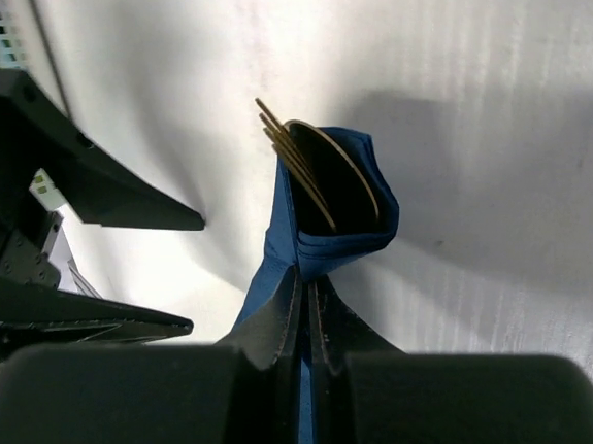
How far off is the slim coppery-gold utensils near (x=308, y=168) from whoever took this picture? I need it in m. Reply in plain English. The distance between the lens and the slim coppery-gold utensils near (x=308, y=168) is 0.131 metres.
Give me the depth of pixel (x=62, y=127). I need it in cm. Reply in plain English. Measured from the camera, pixel (x=62, y=127) is 20.5 centimetres away.
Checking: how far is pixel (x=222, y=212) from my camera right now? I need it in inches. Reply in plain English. Pixel (x=222, y=212) lies at roughly 9.2 inches from the camera.
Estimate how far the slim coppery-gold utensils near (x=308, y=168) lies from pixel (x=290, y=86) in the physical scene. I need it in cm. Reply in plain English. The segment joining pixel (x=290, y=86) and the slim coppery-gold utensils near (x=308, y=168) has a length of 4.5 centimetres.
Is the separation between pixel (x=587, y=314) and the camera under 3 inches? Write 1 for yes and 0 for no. 0
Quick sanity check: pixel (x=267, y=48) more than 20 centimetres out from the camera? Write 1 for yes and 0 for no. 0
